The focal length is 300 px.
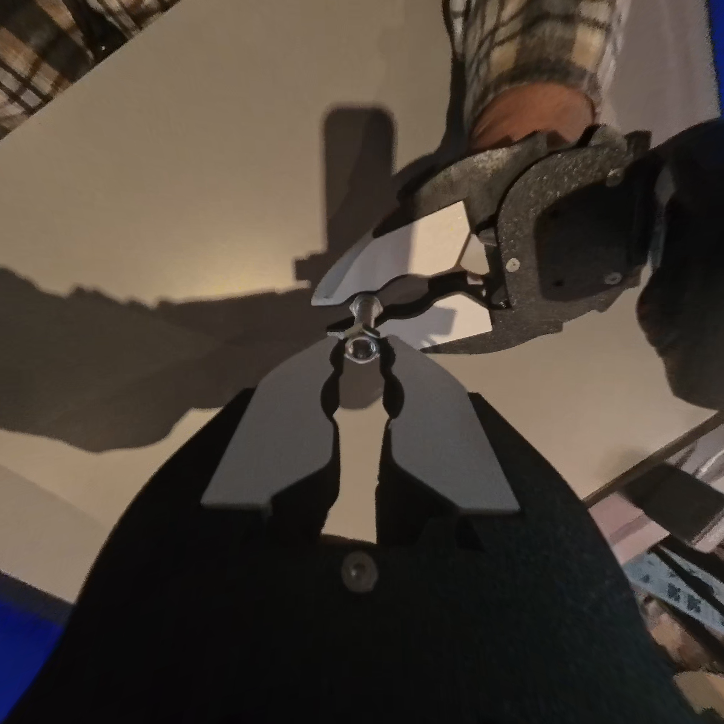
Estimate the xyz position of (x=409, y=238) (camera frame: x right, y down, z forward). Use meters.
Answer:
(0.022, -0.057, 0.139)

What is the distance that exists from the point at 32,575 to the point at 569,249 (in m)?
0.478

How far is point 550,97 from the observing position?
143 mm

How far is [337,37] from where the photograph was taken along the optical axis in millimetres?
193

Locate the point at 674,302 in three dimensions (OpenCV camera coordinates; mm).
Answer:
(74, -14, 72)

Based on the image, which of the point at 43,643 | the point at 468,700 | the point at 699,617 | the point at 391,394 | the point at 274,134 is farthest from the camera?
the point at 699,617

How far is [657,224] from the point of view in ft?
0.351

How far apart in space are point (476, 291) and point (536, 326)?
0.113ft

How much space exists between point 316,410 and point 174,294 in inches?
7.68

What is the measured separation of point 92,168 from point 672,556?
78.03 inches

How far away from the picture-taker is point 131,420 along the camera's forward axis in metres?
0.247

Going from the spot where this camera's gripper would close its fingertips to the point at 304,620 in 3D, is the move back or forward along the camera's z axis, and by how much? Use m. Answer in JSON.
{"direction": "back", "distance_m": 0.100}

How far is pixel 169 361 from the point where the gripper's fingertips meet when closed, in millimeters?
178

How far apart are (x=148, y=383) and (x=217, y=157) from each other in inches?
6.83

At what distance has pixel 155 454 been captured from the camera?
26.0cm

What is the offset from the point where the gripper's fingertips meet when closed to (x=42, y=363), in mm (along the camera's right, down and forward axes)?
(-233, 11, 78)

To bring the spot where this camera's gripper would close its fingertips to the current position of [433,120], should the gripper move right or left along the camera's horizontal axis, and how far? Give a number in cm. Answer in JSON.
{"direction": "right", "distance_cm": 5.1}

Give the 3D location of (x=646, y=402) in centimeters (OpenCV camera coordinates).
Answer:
(32.7, 4.7, 35.0)

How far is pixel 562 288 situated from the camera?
137mm

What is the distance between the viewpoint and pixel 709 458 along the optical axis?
405 millimetres

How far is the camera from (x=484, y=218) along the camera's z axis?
13.0 centimetres

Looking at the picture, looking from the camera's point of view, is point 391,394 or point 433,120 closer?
point 391,394

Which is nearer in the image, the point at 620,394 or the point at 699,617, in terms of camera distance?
the point at 620,394

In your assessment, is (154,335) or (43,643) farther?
(43,643)

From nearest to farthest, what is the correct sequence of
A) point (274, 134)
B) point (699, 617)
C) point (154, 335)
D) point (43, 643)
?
point (274, 134) → point (154, 335) → point (43, 643) → point (699, 617)

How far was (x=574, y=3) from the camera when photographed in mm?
138

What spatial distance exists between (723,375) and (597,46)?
168mm
